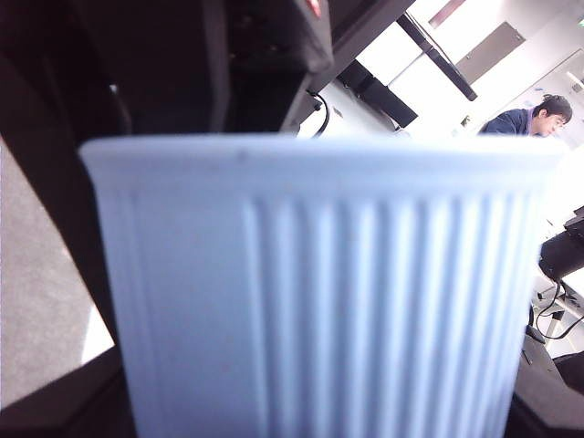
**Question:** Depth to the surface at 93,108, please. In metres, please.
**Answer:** 0.068

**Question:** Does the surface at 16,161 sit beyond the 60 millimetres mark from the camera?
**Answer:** yes

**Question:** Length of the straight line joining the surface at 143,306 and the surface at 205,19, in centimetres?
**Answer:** 4.0

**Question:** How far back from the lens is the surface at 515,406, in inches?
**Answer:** 2.8

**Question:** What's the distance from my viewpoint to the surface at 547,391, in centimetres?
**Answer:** 7.3

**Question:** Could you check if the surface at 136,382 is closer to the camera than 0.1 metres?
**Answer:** yes

